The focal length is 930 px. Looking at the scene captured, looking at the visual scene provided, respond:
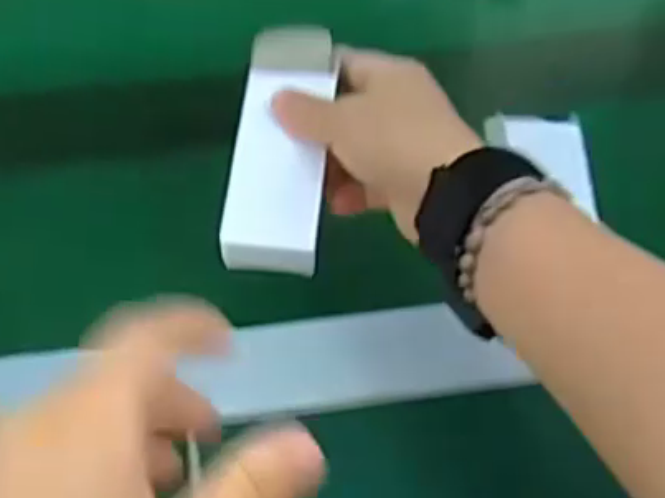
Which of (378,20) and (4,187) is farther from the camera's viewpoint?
(378,20)

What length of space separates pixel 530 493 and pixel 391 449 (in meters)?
0.073

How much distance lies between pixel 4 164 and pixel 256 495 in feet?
1.921

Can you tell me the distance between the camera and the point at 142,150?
2.709 ft

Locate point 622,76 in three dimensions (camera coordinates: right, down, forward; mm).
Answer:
(315, -188, 1011)

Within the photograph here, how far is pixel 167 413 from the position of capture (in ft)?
0.770

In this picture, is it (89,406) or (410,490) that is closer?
(89,406)

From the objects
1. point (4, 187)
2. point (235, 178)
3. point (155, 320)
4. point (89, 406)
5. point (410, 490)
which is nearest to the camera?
point (89, 406)

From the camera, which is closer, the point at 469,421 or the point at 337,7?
the point at 469,421

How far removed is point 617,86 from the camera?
3.341ft

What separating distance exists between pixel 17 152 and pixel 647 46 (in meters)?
0.652

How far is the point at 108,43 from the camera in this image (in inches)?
31.72

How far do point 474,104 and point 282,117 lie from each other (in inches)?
27.27

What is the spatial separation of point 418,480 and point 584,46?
0.674 metres

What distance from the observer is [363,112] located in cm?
39.7

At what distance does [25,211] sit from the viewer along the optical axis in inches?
29.94

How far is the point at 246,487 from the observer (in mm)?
232

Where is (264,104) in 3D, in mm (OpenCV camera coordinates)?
(-32, -68, 436)

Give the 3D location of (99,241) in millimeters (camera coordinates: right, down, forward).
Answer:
(-203, -7, 802)

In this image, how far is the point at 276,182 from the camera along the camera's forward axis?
42.5 cm

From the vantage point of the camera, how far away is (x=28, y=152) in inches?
29.88

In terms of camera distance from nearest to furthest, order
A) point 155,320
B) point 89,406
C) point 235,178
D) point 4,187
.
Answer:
point 89,406, point 155,320, point 235,178, point 4,187

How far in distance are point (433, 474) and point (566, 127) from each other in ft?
0.698
